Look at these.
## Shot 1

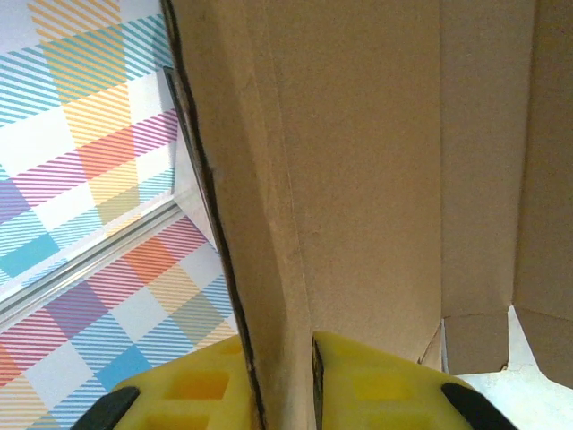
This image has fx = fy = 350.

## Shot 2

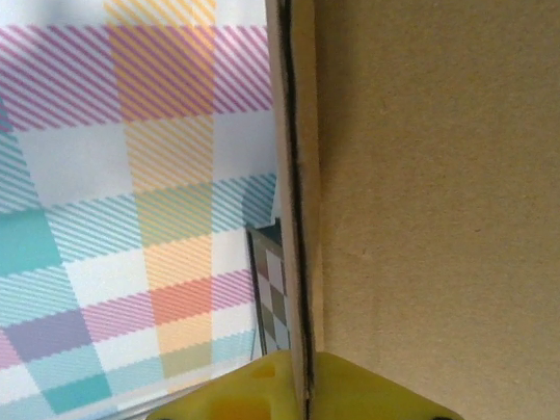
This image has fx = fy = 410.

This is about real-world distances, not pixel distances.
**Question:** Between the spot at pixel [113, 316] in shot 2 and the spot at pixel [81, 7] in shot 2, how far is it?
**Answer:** 40.2 cm

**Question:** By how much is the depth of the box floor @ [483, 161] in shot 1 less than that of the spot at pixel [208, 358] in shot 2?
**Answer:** 56.4 cm

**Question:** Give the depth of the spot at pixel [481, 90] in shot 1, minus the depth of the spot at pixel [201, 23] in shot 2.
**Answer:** -19.3 cm

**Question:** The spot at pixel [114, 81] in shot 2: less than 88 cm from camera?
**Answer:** yes

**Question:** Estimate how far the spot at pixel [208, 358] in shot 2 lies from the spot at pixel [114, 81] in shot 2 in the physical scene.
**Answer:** 54.3 cm

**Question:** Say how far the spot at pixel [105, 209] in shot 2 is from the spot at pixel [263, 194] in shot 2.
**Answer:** 18.5 cm

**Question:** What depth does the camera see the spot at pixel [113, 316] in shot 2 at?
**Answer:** 57.0 cm

